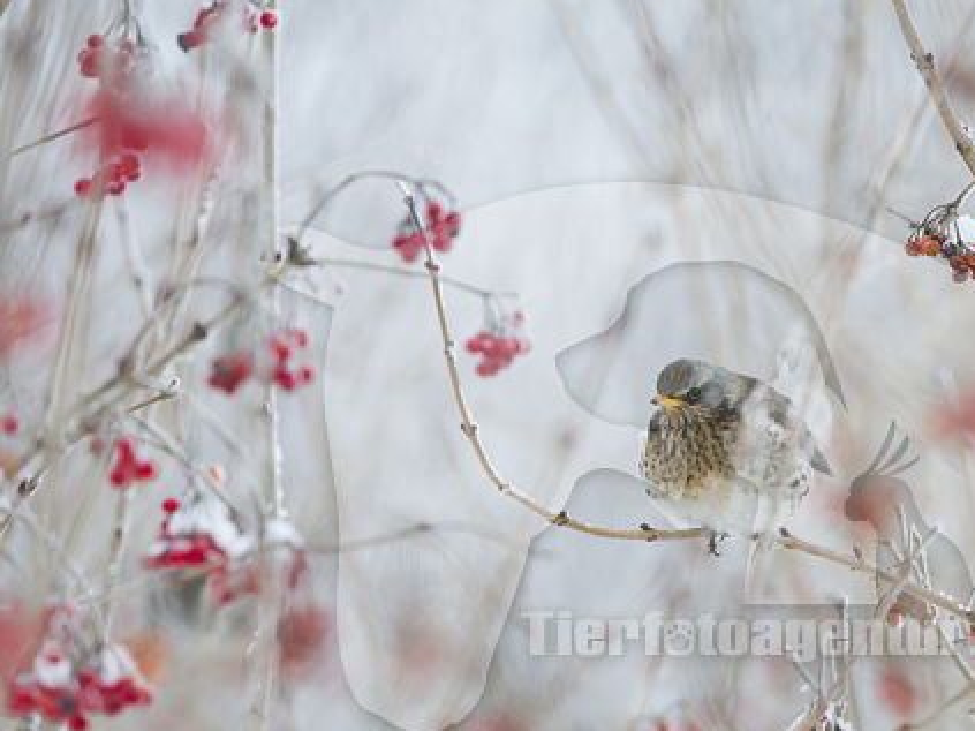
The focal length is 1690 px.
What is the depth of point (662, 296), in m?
1.074
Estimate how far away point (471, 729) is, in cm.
107.5
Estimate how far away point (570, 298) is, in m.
1.071
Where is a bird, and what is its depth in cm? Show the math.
Pixel: (727, 450)
Edges: (658, 386), (791, 513)
Apparent span = √((791 - 658)² + (513 - 386)²) = 184 px
Actual span ≈ 11.5 cm
Distance from the camera = focal length × actual span / apparent span = 1690 × 11.5 / 184 = 105.6 cm
